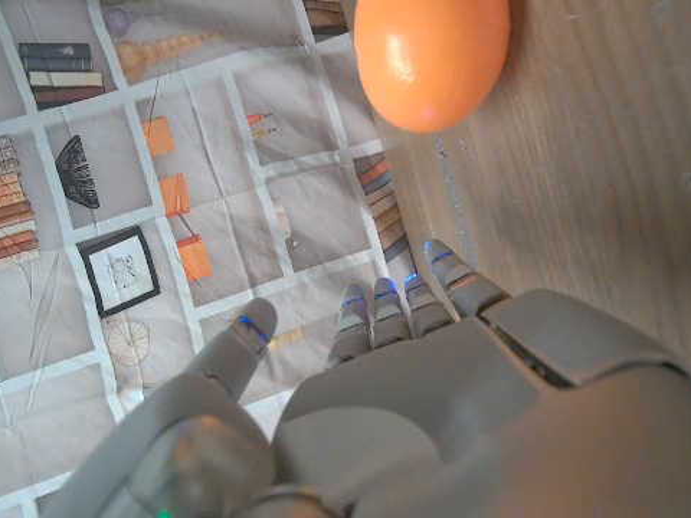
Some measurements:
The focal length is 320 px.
The distance between the lens and pixel <220, 194> is 53.5 centimetres.
As far as I can tell, pixel <419, 223> is 42.0 centimetres from the camera.
Between pixel <74, 225> and pixel <419, 223>, the distance is 52.1 centimetres.
distance from pixel <284, 340> to pixel <269, 295> is roughly 6.7 centimetres
